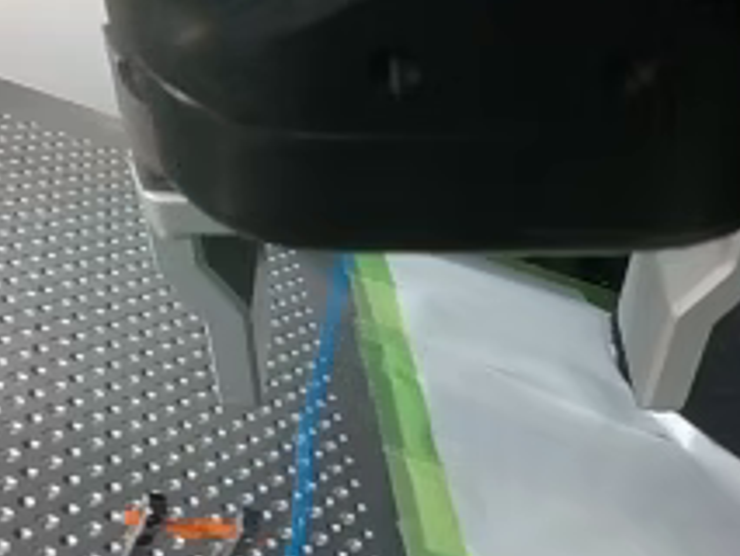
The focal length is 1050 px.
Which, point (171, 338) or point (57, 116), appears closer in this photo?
point (171, 338)

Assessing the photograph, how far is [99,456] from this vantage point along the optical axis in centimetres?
52.5

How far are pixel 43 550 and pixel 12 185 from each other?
326 mm

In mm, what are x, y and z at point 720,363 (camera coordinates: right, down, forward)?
(301, 73, 902)

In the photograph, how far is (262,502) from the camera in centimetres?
55.0

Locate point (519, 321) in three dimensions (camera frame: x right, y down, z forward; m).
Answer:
(0.129, 0.038, 0.909)

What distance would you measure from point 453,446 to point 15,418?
28.4 centimetres

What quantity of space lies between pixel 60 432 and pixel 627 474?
43.8cm

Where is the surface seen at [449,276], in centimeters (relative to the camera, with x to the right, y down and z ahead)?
(6.9, -0.1, 91.3)

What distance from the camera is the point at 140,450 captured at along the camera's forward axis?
21.41 inches

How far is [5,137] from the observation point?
30.25 inches

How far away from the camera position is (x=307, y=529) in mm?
544

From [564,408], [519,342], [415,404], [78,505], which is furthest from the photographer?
[519,342]

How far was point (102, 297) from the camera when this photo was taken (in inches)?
25.50

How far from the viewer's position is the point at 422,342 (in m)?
0.787

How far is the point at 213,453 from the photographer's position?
566 millimetres

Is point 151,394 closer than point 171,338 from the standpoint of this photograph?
Yes

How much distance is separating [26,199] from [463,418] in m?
0.330

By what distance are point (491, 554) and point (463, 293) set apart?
0.334 metres

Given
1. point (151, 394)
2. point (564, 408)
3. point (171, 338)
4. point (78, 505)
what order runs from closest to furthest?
point (78, 505), point (151, 394), point (171, 338), point (564, 408)

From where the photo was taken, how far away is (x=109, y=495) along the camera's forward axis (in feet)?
1.660

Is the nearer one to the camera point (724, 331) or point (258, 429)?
point (258, 429)

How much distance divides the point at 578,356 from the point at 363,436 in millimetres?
331
